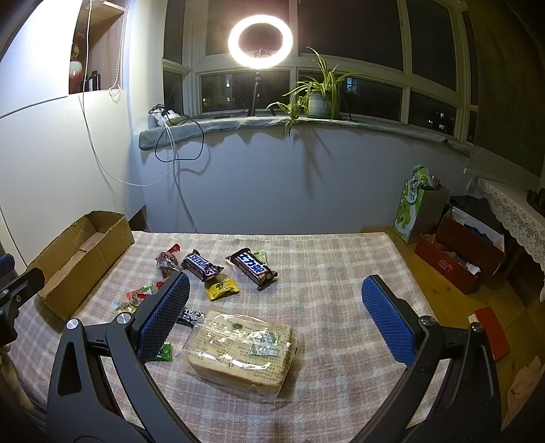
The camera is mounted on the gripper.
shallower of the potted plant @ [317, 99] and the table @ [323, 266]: the table
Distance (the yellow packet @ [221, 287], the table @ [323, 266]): 16cm
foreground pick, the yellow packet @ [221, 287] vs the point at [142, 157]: the yellow packet @ [221, 287]
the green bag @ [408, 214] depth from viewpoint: 73cm
